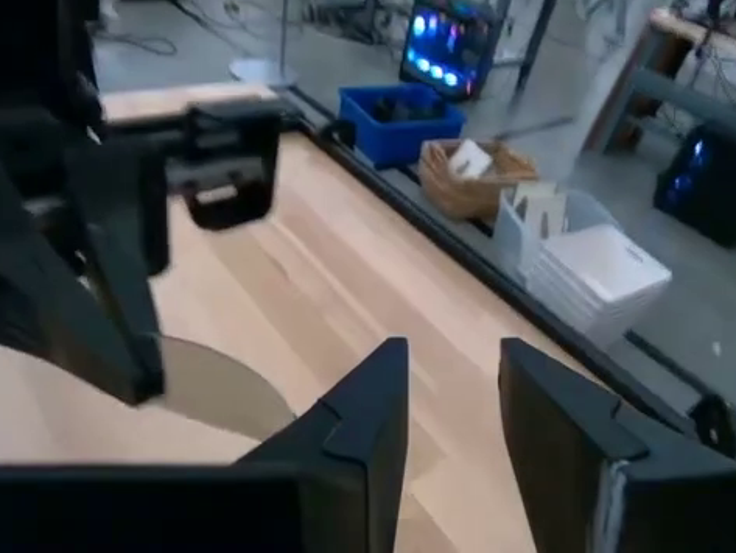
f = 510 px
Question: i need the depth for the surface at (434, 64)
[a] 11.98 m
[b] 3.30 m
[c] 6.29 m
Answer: [b] 3.30 m

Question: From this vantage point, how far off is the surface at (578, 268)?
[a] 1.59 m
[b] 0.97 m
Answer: [a] 1.59 m

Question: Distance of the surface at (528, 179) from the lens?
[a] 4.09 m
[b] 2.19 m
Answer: [b] 2.19 m

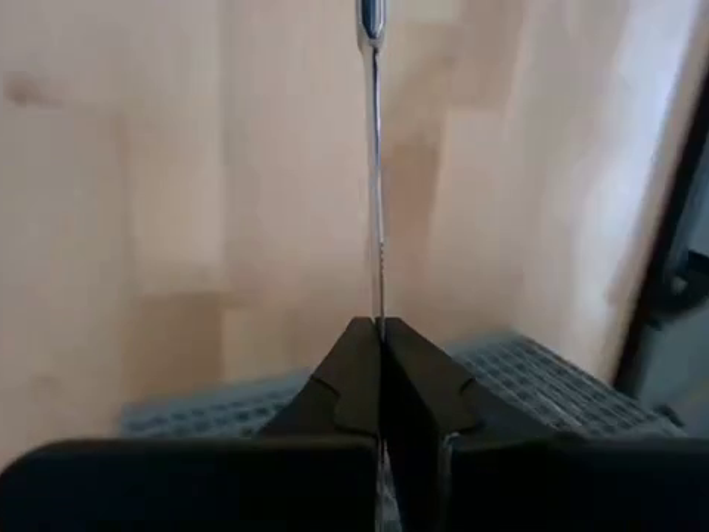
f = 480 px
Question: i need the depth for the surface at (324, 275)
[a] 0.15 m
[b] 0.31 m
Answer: [b] 0.31 m

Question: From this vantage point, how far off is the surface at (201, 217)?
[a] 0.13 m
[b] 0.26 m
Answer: [b] 0.26 m

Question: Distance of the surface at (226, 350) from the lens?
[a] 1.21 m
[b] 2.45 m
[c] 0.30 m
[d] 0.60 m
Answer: [c] 0.30 m

